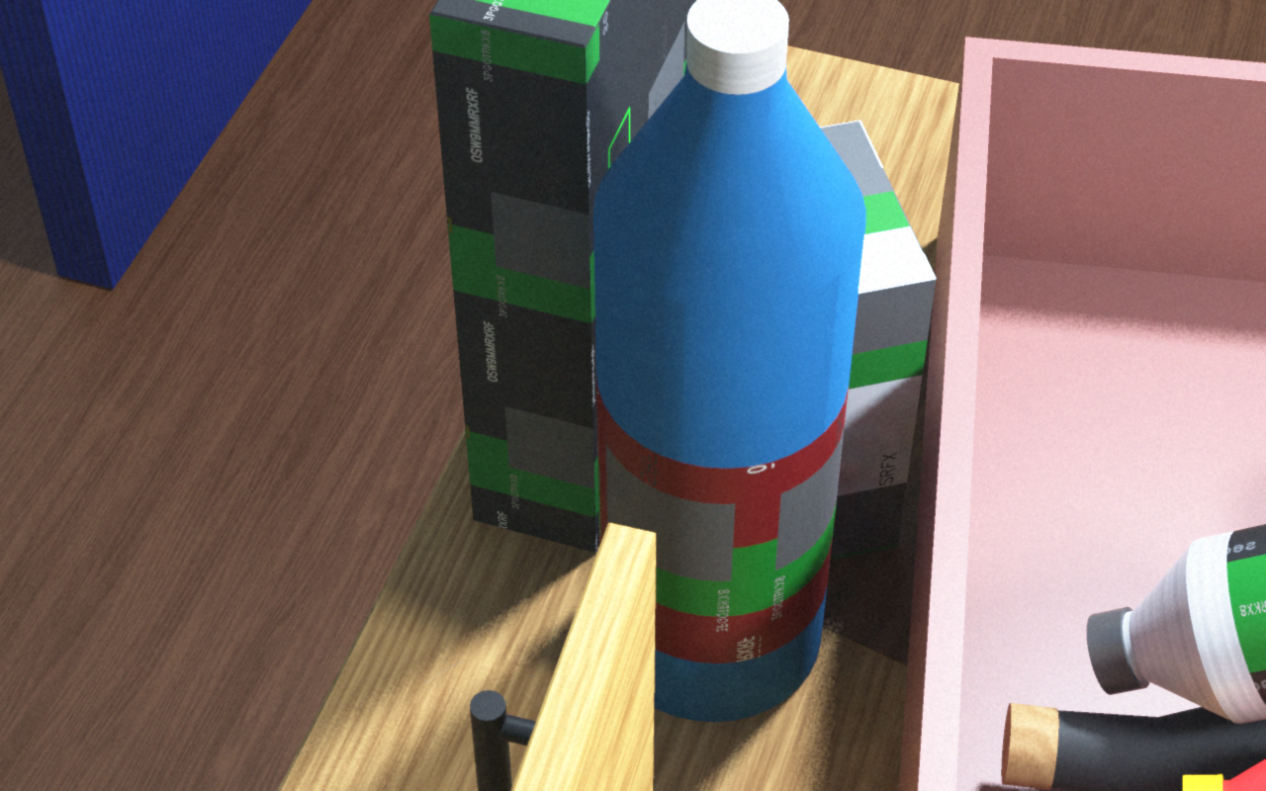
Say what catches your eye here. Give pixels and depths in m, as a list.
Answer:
- bottle [728, 363]: 0.719 m

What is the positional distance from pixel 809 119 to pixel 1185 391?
1.145 feet

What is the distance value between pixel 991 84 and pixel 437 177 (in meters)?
1.220

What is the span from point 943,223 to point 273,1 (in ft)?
4.410

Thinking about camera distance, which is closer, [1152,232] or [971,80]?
[971,80]

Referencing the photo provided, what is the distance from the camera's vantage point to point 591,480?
0.894m

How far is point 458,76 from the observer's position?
0.755m

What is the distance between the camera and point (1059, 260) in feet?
3.396

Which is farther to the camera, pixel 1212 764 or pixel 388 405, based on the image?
pixel 388 405

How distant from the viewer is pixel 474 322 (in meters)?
0.846

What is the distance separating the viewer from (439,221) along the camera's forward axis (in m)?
2.094

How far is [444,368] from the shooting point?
1974 millimetres

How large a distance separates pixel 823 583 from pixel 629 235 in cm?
20.3

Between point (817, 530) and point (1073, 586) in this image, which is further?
point (1073, 586)

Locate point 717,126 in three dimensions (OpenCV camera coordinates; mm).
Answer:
(25, -81, 680)

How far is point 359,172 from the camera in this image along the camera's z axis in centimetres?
213.8

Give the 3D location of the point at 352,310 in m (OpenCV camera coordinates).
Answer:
(-0.251, -0.076, 2.019)

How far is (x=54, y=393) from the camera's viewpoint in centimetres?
195.5
